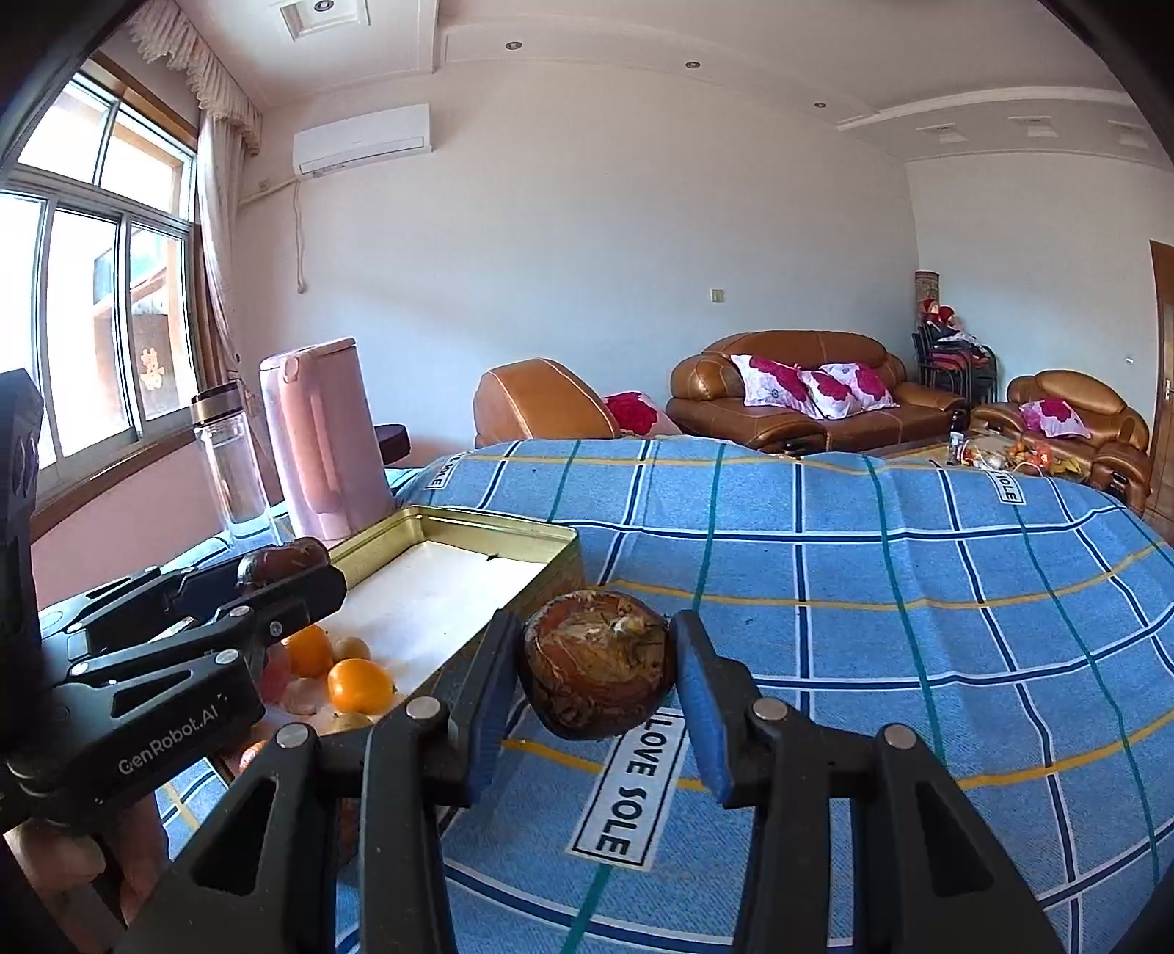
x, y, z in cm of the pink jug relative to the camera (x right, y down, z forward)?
(-27.1, -1.8, 42.1)

